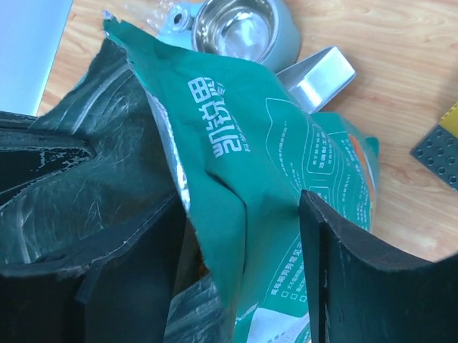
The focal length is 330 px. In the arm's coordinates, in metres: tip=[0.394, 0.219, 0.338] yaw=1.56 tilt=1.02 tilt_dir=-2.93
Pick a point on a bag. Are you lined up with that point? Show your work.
Bag: at (251, 153)
Going straight down, the gripper lands at: (238, 198)
Error right in the image ≈ 0.015 m
Error up in the image ≈ 0.018 m
Image right, in the arm's axes = (cos(yaw), sin(yaw)) = (cos(1.56), sin(1.56)) = (0.011, 1.000)
Image up, in the arm's axes = (-sin(yaw), cos(yaw)) = (-1.000, 0.011)
Move = error right × image right + error up × image up = 0.015 × (0.011, 1.000) + 0.018 × (-1.000, 0.011) = (-0.018, 0.015) m
Goal = tip + move = (0.394, 0.219) + (-0.018, 0.015) = (0.376, 0.234) m
Distance to move = √((-0.018)² + 0.015²) = 0.023 m
Lined up (within 0.02 m)? 0.023 ≥ 0.02, so no
